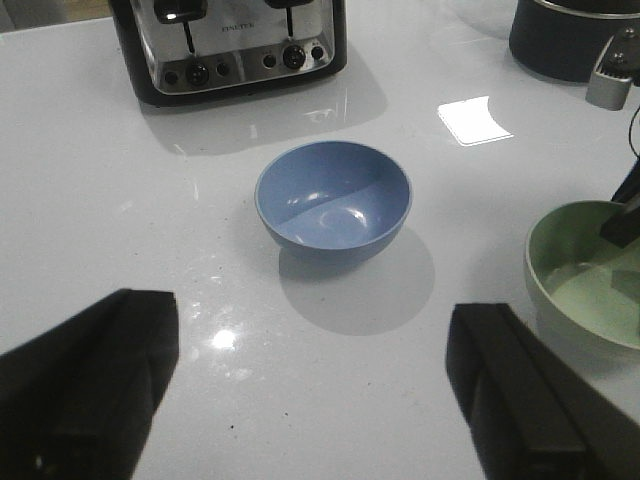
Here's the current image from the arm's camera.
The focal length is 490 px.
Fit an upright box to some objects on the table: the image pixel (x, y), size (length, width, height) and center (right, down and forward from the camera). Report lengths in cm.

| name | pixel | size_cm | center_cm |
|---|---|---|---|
| blue bowl | [333, 202] | [13.5, 13.1, 5.5] | [1.1, -2.7, 44.1] |

